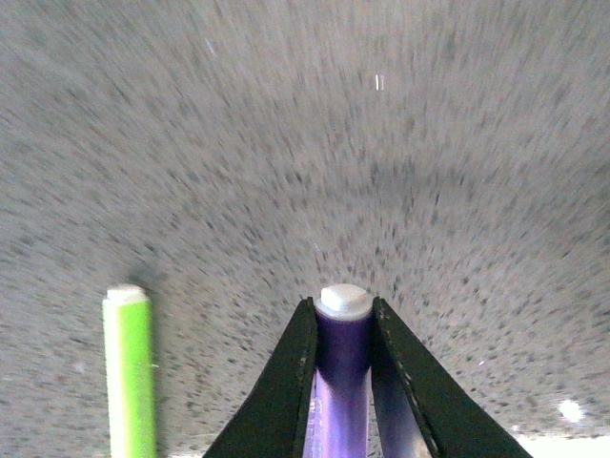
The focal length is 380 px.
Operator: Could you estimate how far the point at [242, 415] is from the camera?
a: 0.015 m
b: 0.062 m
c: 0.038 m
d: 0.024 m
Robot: b
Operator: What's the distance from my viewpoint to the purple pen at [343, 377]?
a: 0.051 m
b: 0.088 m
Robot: b
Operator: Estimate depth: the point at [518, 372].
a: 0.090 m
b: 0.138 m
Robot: b
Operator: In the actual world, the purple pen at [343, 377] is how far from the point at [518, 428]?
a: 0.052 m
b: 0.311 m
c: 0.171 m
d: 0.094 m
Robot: d
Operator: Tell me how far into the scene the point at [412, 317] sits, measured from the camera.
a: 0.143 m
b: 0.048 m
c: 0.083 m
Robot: a
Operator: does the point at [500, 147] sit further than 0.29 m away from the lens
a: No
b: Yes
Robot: a
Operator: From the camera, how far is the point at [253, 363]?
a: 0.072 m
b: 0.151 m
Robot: b
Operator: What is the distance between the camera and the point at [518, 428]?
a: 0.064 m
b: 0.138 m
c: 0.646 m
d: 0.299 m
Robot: b
